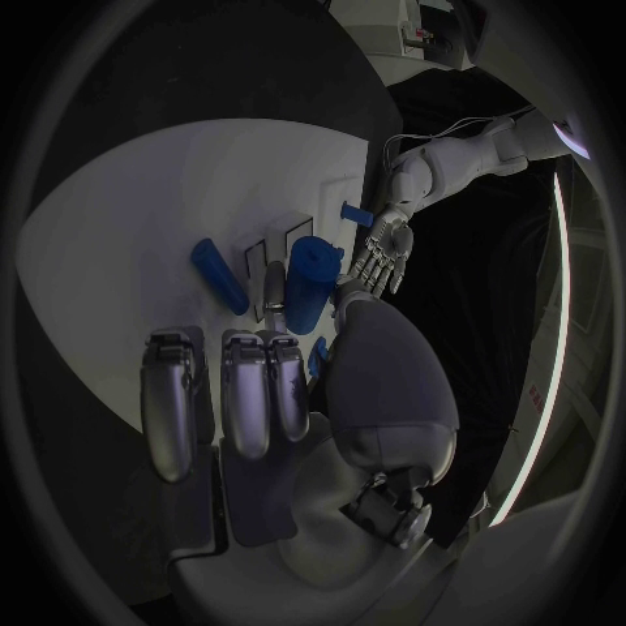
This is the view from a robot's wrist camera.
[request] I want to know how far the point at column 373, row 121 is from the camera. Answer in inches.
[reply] About 10.0 inches.
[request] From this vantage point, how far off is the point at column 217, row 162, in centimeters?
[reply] It's 8.0 centimeters away.
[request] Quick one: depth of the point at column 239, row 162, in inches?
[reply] Roughly 3.6 inches from the viewpoint.
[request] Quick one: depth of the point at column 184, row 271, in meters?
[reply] It's about 0.088 meters away.
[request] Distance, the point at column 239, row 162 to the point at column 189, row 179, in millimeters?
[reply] Roughly 35 millimeters in a straight line.
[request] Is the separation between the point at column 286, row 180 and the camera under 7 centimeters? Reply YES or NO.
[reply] NO
